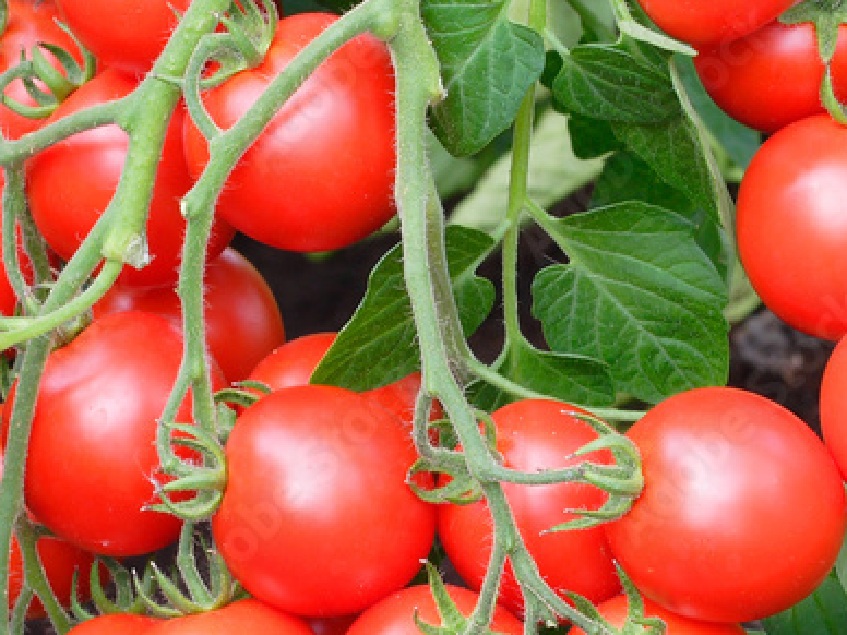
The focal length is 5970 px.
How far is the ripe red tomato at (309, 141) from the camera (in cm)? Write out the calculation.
Opposite edges: (304, 13), (304, 252)
Physical span: about 3.5 cm
Span in pixels = 252 - 13 = 239 px
Distance from the camera = focal length * physical span / span in pixels = 5970 * 3.5 / 239 = 87.4 cm
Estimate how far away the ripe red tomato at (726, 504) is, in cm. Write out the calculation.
Opposite edges: (607, 525), (845, 525)
Physical span: about 3.4 cm
Span in pixels = 845 - 607 = 238 px
Distance from the camera = focal length * physical span / span in pixels = 5970 * 3.4 / 238 = 85.3 cm
